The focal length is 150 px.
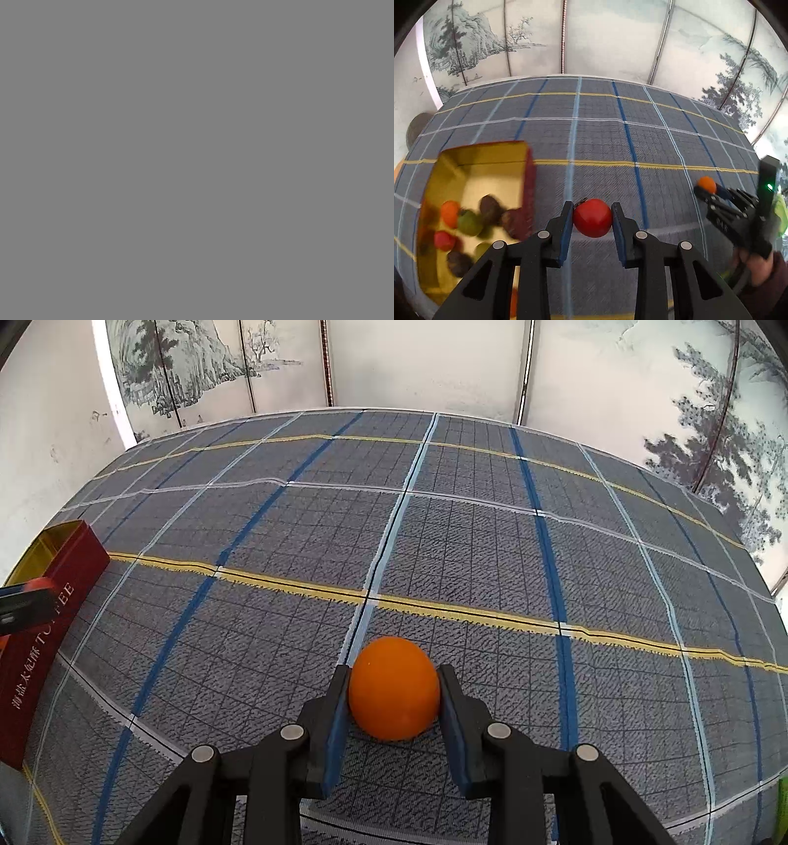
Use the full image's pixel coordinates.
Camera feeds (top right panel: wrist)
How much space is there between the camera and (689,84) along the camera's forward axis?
2.095ft

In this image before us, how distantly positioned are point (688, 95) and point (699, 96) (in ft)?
0.239

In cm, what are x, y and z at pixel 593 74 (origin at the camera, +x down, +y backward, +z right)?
(-50.6, -71.7, 1.4)

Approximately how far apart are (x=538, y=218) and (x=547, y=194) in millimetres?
36

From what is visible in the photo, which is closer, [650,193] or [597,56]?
[650,193]

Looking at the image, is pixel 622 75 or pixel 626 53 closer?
pixel 626 53

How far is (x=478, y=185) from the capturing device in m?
0.188

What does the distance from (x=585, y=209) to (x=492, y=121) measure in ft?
1.000

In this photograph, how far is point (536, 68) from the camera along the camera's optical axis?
741 millimetres

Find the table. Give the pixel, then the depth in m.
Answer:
(640, 138), 0.277 m

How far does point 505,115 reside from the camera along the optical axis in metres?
0.287

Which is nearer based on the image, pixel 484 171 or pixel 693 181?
pixel 484 171

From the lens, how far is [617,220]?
92mm

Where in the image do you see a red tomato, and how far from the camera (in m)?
(592, 218), 0.105 m

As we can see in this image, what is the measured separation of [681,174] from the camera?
0.235m

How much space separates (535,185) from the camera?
20.1 cm

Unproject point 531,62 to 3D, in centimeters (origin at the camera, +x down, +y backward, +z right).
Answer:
(-64.6, -72.0, -37.0)

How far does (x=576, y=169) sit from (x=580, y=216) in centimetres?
12.1

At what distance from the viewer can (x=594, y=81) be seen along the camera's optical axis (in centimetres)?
40.9
